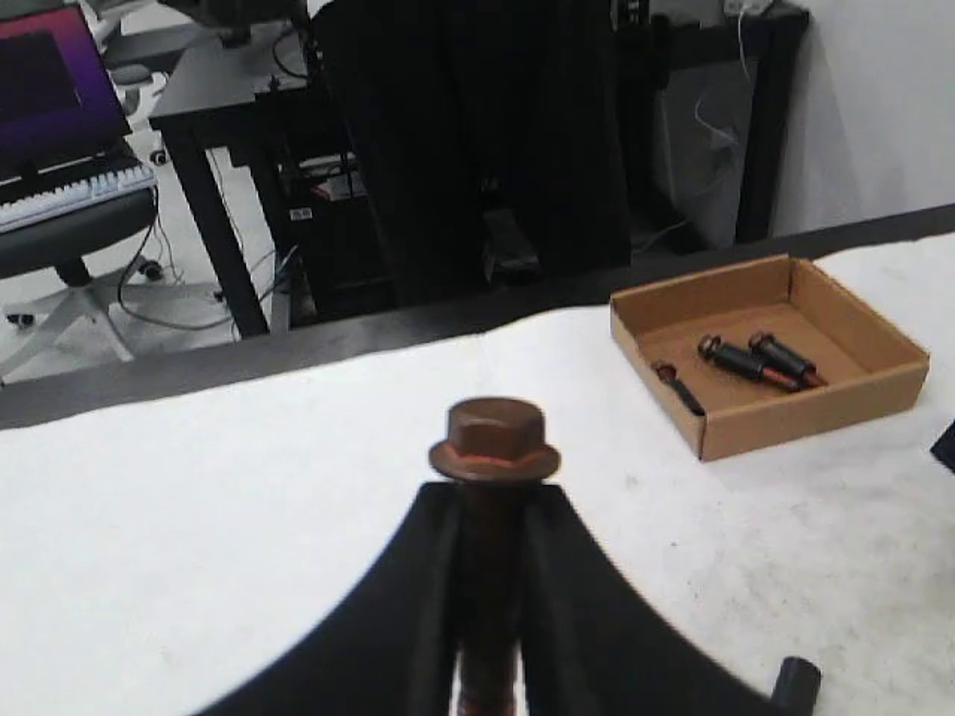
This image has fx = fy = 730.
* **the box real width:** 16.8 cm.
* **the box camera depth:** 46.1 cm.
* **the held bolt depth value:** 10.8 cm.
